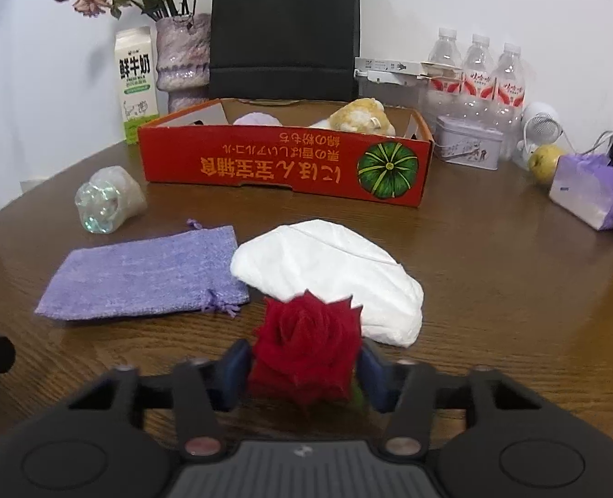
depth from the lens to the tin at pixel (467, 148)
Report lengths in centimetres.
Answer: 47.0 cm
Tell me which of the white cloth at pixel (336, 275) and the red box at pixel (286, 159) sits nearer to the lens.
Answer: the white cloth
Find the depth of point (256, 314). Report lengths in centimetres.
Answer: 19.8 cm
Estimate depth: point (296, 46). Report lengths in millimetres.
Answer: 482 mm
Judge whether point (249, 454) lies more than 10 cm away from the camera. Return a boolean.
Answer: false
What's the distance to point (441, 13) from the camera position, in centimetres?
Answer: 47.8 cm
